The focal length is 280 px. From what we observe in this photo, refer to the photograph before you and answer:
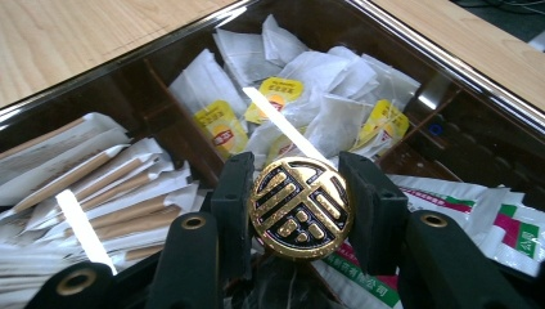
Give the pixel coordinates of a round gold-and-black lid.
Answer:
(298,207)

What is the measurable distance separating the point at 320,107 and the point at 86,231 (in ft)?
0.403

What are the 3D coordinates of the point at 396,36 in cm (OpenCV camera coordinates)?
(7.4, -6.9, 16.4)

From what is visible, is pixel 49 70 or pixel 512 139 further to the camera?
pixel 49 70

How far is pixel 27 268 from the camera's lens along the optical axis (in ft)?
0.350

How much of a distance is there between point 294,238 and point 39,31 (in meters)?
0.307

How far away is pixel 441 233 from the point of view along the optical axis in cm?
6.0

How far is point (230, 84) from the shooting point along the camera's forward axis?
0.164 metres

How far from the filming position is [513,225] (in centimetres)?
13.0

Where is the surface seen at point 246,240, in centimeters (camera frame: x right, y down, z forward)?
(-0.7, 2.2, 7.3)

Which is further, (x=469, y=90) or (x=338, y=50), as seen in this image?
(x=338, y=50)

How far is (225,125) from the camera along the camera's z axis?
0.523 feet

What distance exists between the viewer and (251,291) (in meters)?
0.106

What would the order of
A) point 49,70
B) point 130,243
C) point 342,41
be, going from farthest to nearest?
point 49,70
point 342,41
point 130,243

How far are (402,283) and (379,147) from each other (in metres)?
0.078

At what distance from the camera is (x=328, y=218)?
0.078m

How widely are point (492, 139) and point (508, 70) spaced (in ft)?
0.466

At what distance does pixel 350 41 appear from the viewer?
188 millimetres
